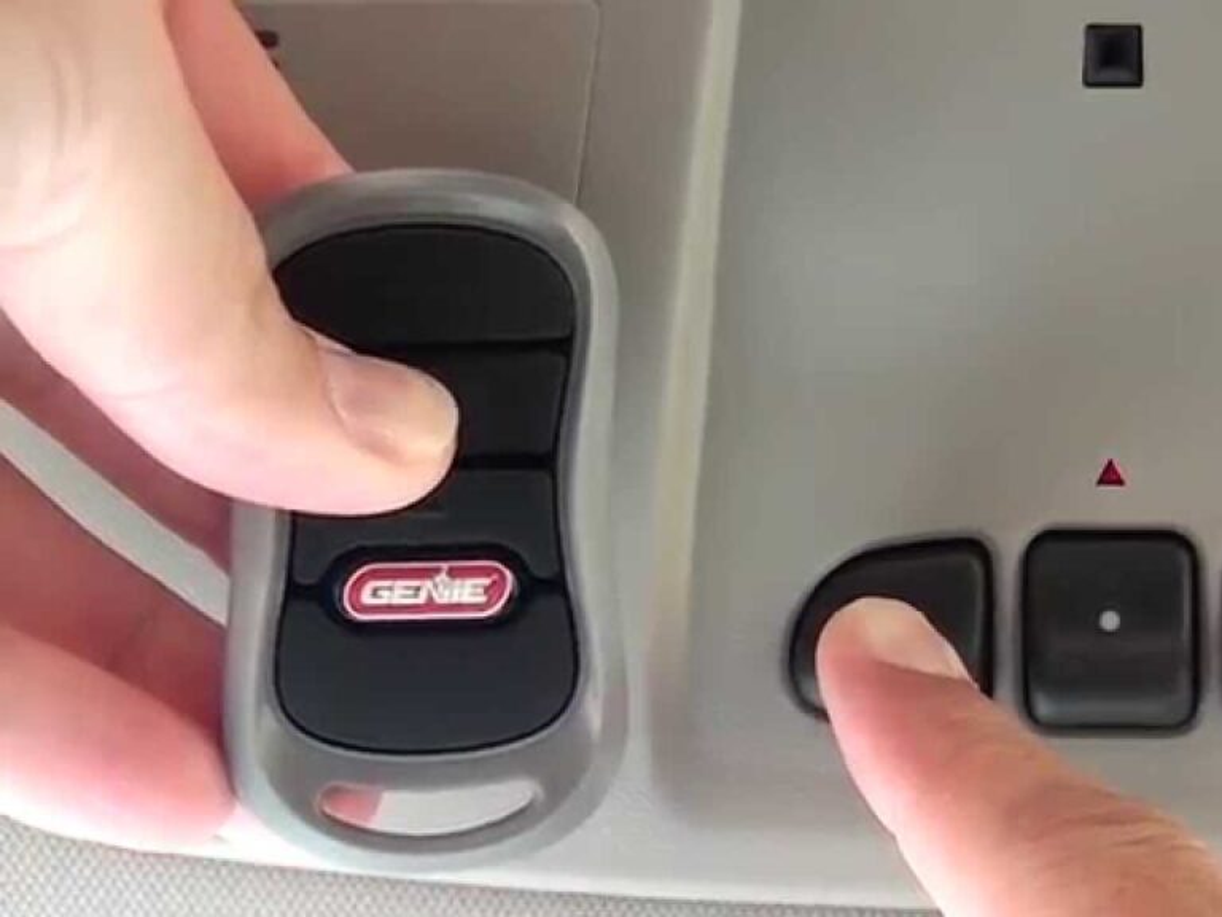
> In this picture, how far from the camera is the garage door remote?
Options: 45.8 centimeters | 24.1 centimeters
45.8 centimeters
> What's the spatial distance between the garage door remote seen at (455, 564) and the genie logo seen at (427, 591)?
0.5 centimeters
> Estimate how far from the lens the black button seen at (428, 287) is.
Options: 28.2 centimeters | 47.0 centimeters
47.0 centimeters
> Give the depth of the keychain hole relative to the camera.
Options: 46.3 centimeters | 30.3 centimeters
46.3 centimeters
